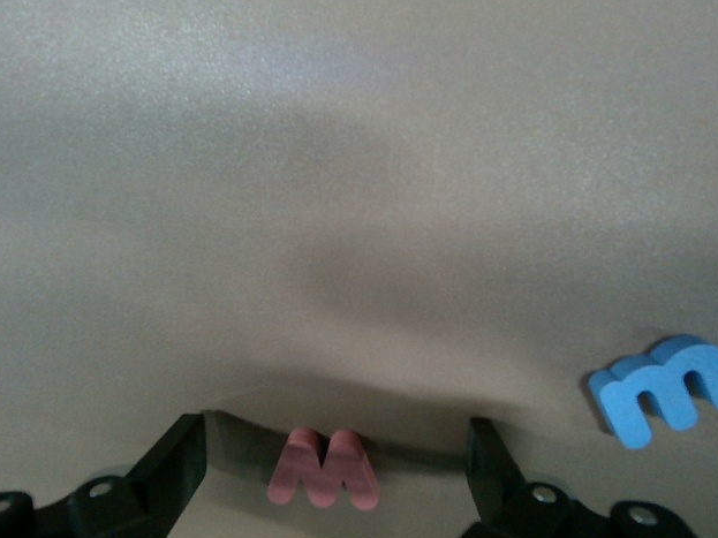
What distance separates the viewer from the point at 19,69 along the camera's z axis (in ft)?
0.426

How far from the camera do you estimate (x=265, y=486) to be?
0.500ft

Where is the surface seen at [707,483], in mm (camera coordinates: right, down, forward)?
(112, 69, 140)

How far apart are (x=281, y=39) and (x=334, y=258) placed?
2.47 inches

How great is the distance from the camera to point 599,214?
126mm

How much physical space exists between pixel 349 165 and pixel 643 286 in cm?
9.3

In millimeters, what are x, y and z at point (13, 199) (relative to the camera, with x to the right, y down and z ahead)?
(-106, -21, 138)

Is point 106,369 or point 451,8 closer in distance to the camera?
point 451,8

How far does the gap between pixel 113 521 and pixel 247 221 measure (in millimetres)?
80

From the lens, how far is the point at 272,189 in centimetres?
13.1

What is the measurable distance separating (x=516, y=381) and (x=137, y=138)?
136mm

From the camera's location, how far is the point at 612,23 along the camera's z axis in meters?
0.116

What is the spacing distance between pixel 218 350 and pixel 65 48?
0.322 feet

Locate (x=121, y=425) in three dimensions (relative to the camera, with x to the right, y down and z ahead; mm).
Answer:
(-81, 53, 152)

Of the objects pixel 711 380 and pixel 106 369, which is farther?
pixel 106 369

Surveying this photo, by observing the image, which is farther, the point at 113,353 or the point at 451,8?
the point at 113,353

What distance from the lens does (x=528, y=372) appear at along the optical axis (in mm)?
137

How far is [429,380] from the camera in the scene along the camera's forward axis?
0.140 meters

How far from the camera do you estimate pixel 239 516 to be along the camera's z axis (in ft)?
0.511

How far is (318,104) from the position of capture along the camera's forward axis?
4.94 inches

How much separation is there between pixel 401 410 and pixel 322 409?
2.6cm
